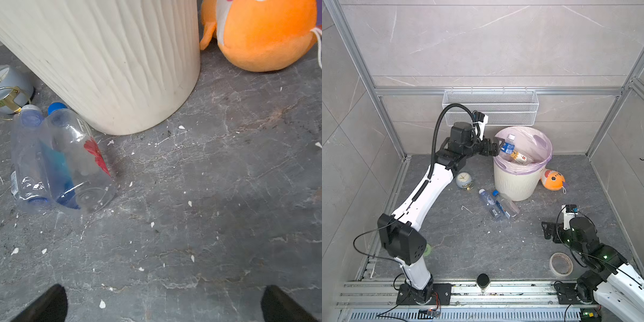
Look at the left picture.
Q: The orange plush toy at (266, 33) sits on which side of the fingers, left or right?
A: Going by the photo, right.
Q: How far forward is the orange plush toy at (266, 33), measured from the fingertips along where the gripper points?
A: 0.180 meters more.
